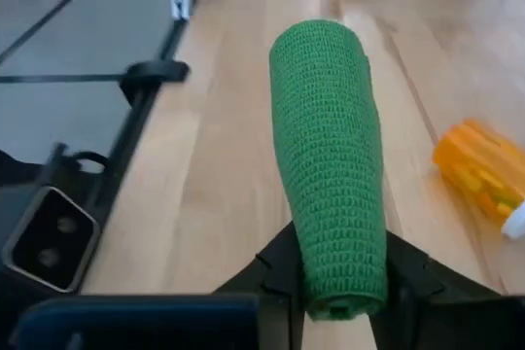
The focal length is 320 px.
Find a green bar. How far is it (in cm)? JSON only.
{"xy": [330, 155], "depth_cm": 8.4}
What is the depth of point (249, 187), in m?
0.22
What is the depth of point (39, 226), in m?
0.15
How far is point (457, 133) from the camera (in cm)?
20.0
